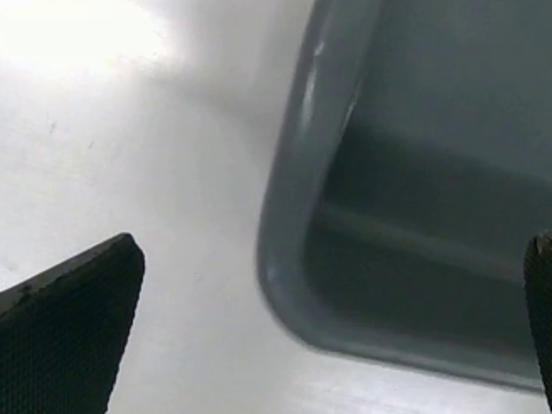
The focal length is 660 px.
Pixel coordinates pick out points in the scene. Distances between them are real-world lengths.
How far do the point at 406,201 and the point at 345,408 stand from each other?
15.5 cm

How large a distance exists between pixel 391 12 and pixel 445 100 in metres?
0.07

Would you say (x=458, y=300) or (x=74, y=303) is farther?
(x=458, y=300)

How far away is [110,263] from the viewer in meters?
0.14

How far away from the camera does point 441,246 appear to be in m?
0.45

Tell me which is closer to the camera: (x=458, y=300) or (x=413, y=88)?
(x=458, y=300)

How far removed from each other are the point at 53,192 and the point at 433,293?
0.773 ft

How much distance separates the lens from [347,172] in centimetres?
43.1

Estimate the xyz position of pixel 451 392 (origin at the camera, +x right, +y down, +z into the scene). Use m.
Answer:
(0.129, 0.136, 0.480)

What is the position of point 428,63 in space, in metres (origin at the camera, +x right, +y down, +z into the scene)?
(0.100, -0.094, 0.420)

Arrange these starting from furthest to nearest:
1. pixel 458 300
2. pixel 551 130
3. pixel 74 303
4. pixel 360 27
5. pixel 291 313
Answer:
1. pixel 551 130
2. pixel 458 300
3. pixel 291 313
4. pixel 360 27
5. pixel 74 303

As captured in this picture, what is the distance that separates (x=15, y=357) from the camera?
10.1 centimetres

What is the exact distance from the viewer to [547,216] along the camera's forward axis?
45.3 cm

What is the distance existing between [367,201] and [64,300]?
335mm

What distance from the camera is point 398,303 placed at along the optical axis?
337mm

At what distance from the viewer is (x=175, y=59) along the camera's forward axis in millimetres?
407

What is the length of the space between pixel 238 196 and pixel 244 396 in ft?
0.46

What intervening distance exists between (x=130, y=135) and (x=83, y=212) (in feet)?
0.18

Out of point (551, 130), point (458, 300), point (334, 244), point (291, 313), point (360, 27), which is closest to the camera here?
point (360, 27)

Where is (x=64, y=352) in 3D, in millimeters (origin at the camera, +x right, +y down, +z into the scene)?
(-35, 24, 117)

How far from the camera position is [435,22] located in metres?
0.41

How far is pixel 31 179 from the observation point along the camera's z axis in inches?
16.35
